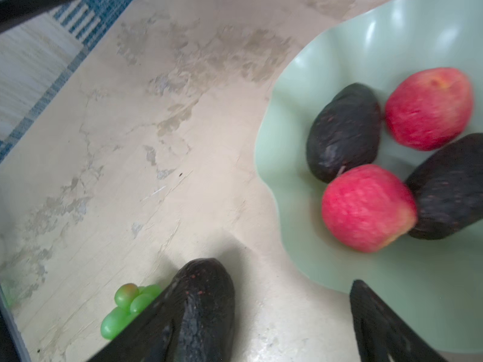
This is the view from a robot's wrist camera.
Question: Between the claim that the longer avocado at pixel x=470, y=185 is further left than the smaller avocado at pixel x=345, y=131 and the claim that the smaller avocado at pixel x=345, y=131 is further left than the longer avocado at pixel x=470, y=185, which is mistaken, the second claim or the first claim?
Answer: the first claim

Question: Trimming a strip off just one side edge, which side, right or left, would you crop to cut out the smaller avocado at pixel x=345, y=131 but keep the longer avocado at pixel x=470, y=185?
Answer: left

